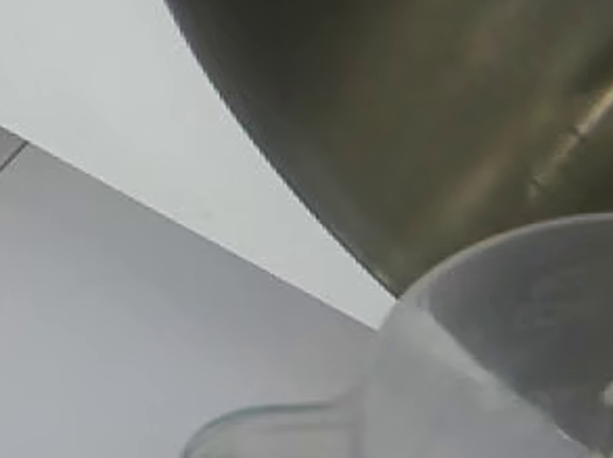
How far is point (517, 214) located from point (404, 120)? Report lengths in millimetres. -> Estimated: 30 mm.
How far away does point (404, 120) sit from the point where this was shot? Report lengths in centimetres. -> That's 21.6 cm.
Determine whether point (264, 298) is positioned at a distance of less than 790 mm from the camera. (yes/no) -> Yes.
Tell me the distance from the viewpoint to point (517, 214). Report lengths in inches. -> Estimated at 8.8 in.
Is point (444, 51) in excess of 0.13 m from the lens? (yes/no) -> Yes.
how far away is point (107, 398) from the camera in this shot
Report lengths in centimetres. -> About 60.3 cm from the camera.
